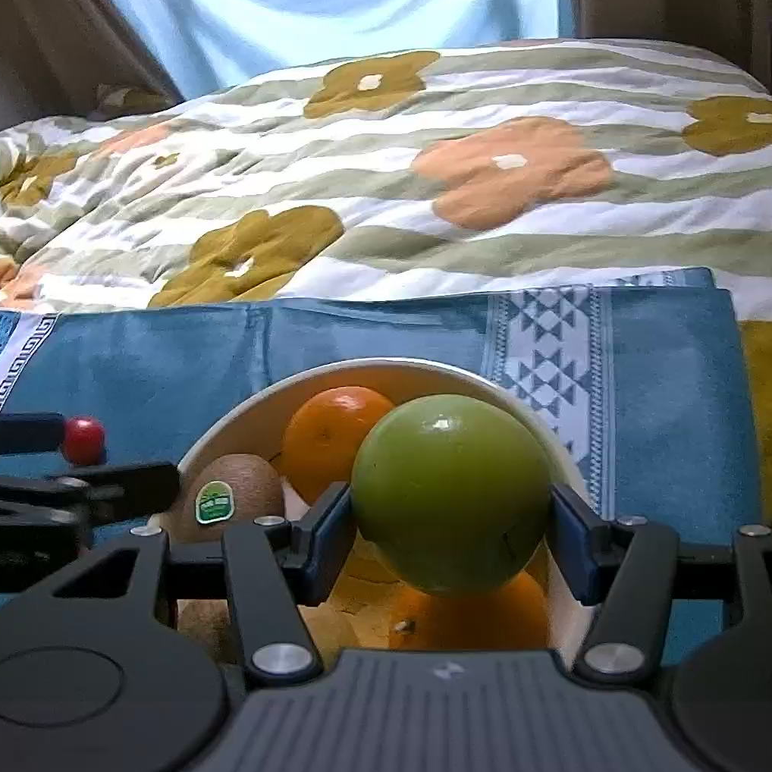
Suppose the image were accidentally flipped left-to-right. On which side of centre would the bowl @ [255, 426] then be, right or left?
right
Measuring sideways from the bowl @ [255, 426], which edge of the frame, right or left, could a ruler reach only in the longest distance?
right
